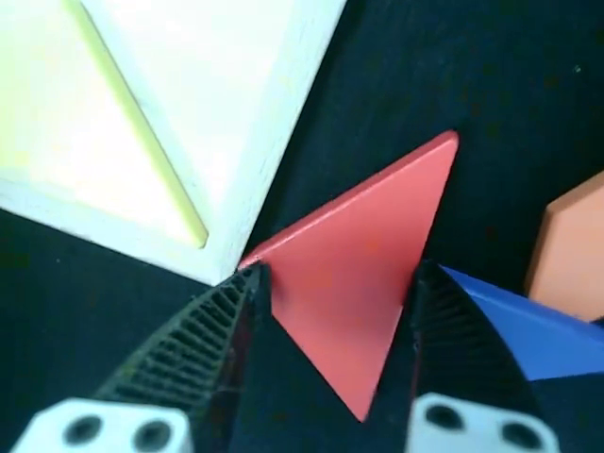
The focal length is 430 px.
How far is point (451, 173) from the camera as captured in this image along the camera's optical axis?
0.120 metres

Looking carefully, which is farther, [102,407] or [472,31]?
[472,31]

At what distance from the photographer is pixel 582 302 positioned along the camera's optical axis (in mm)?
128

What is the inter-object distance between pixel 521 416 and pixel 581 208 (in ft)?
0.219

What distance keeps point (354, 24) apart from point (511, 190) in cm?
6.3

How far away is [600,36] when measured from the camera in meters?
0.105

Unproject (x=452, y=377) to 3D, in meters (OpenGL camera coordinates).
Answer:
(0.031, -0.031, -0.084)

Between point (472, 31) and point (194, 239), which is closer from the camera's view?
point (472, 31)

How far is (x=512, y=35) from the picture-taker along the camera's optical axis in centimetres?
10.6

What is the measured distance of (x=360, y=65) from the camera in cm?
11.0

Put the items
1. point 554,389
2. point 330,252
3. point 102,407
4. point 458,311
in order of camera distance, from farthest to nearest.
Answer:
point 554,389 → point 330,252 → point 458,311 → point 102,407

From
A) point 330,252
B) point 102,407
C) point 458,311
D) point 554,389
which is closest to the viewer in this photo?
point 102,407

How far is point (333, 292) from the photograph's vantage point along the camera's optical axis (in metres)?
0.129

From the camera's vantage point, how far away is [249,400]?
0.159m

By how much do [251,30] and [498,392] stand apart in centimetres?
9.8

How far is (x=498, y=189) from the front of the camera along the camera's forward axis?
0.400ft

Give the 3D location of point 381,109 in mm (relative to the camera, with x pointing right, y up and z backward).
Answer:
(23, 30, -114)

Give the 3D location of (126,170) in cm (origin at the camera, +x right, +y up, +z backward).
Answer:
(-4.9, 1.4, -12.4)

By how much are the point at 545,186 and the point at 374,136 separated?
5.1 centimetres

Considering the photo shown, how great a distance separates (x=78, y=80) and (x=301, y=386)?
121 millimetres

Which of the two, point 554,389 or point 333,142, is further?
point 554,389

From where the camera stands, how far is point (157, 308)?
0.144 meters

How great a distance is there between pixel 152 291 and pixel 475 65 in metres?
0.117
